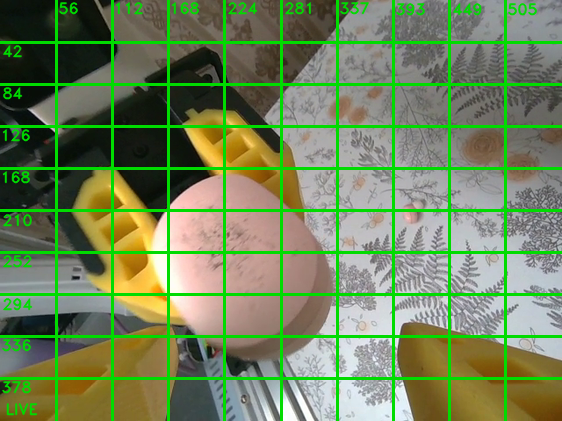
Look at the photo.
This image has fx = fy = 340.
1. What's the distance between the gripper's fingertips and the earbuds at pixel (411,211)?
0.300 meters.
